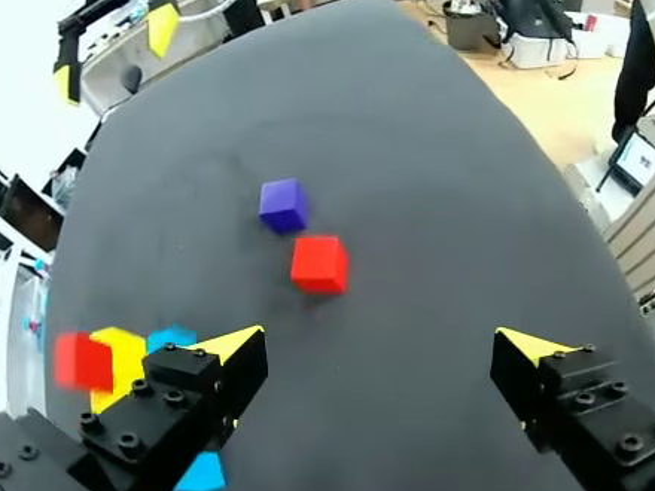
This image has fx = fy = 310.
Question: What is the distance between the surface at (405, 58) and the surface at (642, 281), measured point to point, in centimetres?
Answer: 58.1 cm

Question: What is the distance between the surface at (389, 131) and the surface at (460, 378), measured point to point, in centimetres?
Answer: 22.7 cm

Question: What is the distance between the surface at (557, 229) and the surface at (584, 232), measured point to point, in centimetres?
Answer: 2.5 cm

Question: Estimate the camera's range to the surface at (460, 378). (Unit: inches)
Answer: 6.9 in

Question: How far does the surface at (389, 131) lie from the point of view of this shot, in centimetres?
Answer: 28.5 cm

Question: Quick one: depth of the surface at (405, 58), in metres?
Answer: 0.337 m

